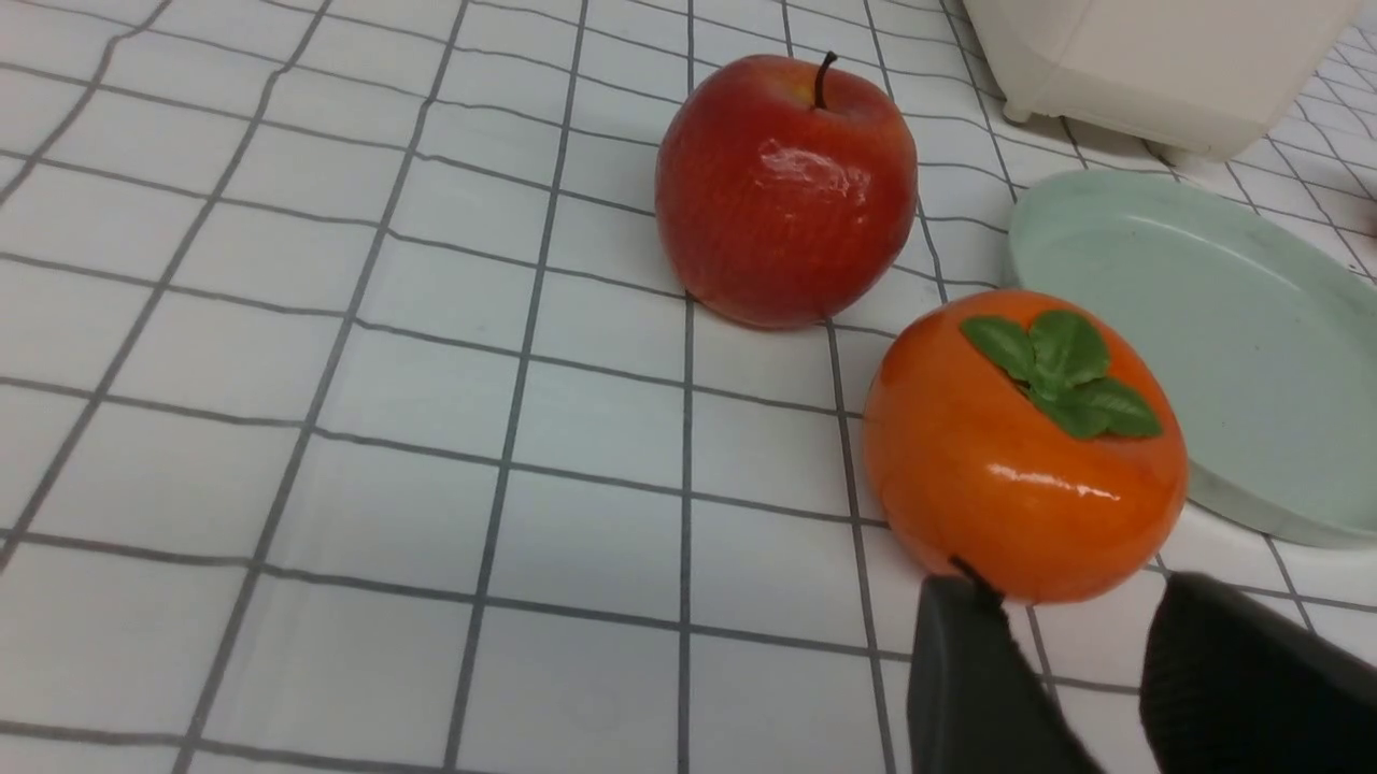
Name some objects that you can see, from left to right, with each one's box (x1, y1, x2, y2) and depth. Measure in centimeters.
- red apple: [655, 53, 918, 328], 25.8 cm
- orange persimmon: [863, 290, 1189, 602], 22.0 cm
- light green plate: [1006, 172, 1377, 546], 38.1 cm

